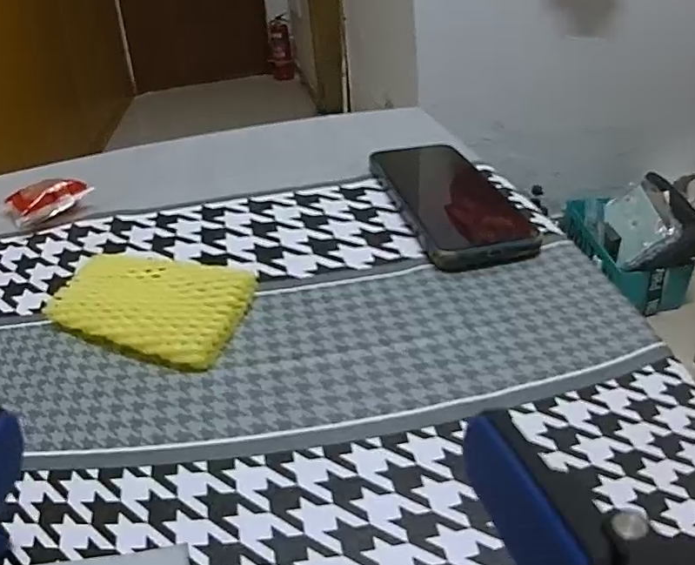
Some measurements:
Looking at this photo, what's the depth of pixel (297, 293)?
0.305 m
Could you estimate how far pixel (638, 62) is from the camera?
1.355 m
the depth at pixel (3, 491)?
0.086 m
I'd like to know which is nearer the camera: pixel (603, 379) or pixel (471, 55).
pixel (603, 379)
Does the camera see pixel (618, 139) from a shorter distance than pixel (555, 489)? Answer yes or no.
no
